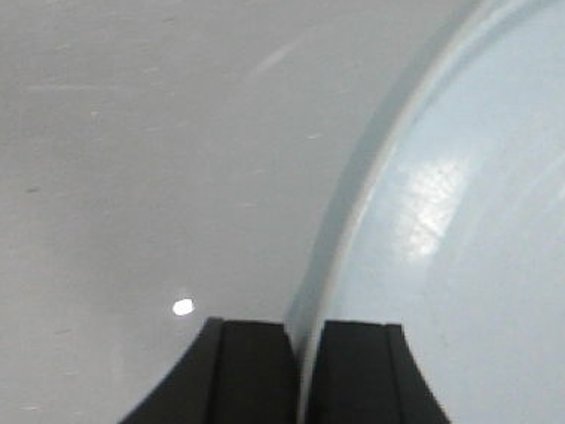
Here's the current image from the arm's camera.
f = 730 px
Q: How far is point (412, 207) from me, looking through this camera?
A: Around 14.3 centimetres
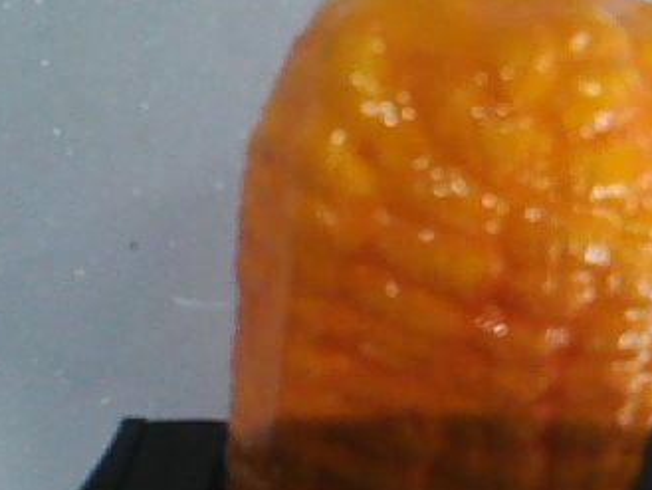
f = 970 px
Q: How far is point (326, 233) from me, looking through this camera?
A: Around 7.6 centimetres
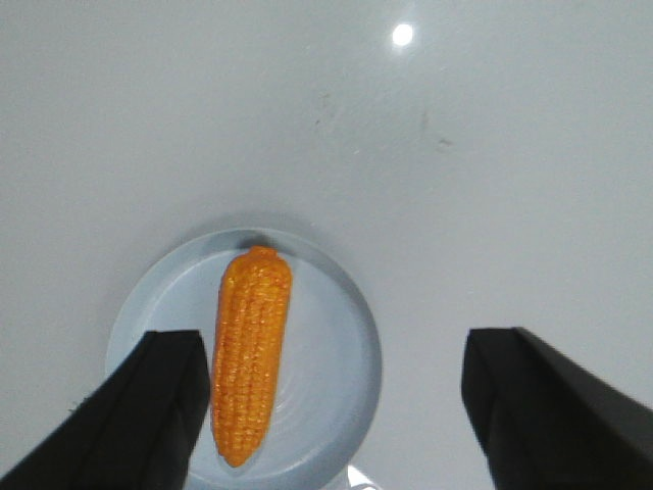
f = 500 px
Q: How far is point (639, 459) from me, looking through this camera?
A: Around 6.6 centimetres
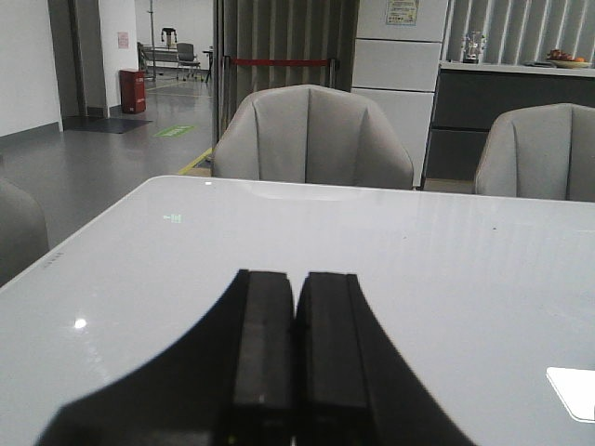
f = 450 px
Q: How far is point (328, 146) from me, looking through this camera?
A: Around 117.3 centimetres
